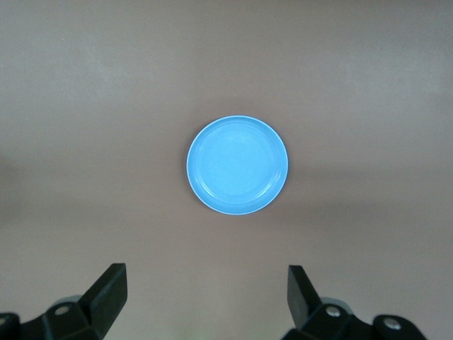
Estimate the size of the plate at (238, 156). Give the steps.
True size ≈ 19.5 cm
Opposite edges: (187, 165), (287, 165)
Size in pixels = 287 - 187 = 100 px
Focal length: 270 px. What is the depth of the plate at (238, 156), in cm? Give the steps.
Distance = focal length · true size / size in pixels = 270 · 19.5 / 100 = 52.6 cm
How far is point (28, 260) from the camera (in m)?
0.584
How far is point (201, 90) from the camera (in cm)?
52.2
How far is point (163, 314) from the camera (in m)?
0.622
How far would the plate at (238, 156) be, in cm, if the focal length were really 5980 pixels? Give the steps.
Distance = focal length · true size / size in pixels = 5980 · 19.5 / 100 = 1166.1 cm
